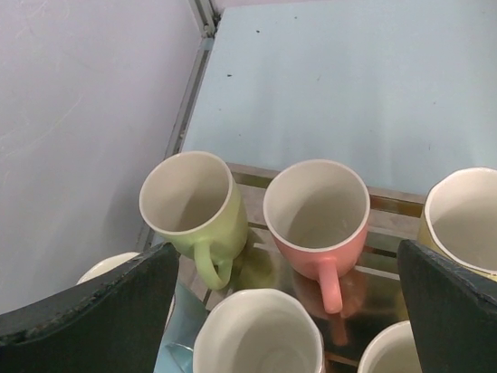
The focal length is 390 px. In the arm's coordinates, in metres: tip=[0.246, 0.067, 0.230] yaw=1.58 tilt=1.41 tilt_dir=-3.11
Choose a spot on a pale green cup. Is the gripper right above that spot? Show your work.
Pale green cup: pixel (192, 205)
Spot straight below the gripper: (316, 322)
Gap right in the image: about -0.126 m
Gap up in the image: about 0.136 m
Image right, in the arm's axes = (cos(yaw), sin(yaw)) = (cos(1.58), sin(1.58)) = (-0.009, 1.000)
Image up, in the arm's axes = (-sin(yaw), cos(yaw)) = (-1.000, -0.009)
Move = gap right * image right + gap up * image up = -0.126 * (-0.009, 1.000) + 0.136 * (-1.000, -0.009) = (-0.135, -0.127) m
Target = tip + move = (0.246, 0.067) + (-0.135, -0.127) = (0.111, -0.060) m
Distance to move = sqrt((-0.135)^2 + (-0.127)^2) = 0.185 m
Lined up (within 0.02 m)? 0.185 >= 0.02, so no
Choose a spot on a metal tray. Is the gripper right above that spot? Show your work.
Metal tray: pixel (373, 300)
Spot straight below the gripper: (316, 322)
Gap right in the image: about 0.041 m
Gap up in the image: about 0.047 m
Image right, in the arm's axes = (cos(yaw), sin(yaw)) = (cos(1.58), sin(1.58)) = (-0.009, 1.000)
Image up, in the arm's axes = (-sin(yaw), cos(yaw)) = (-1.000, -0.009)
Move = gap right * image right + gap up * image up = 0.041 * (-0.009, 1.000) + 0.047 * (-1.000, -0.009) = (-0.047, 0.041) m
Target = tip + move = (0.246, 0.067) + (-0.047, 0.041) = (0.199, 0.108) m
Distance to move = sqrt((-0.047)^2 + 0.041^2) = 0.062 m
Lined up (within 0.02 m)? 0.062 >= 0.02, so no
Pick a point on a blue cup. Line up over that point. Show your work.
Blue cup: pixel (173, 368)
Spot straight below the gripper: (316, 322)
Gap right in the image: about -0.095 m
Gap up in the image: about -0.023 m
Image right, in the arm's axes = (cos(yaw), sin(yaw)) = (cos(1.58), sin(1.58)) = (-0.009, 1.000)
Image up, in the arm's axes = (-sin(yaw), cos(yaw)) = (-1.000, -0.009)
Move = gap right * image right + gap up * image up = -0.095 * (-0.009, 1.000) + (-0.023) * (-1.000, -0.009) = (0.024, -0.095) m
Target = tip + move = (0.246, 0.067) + (0.024, -0.095) = (0.270, -0.028) m
Distance to move = sqrt(0.024^2 + (-0.095)^2) = 0.098 m
Already lined up (within 0.02 m)? 0.098 >= 0.02, so no
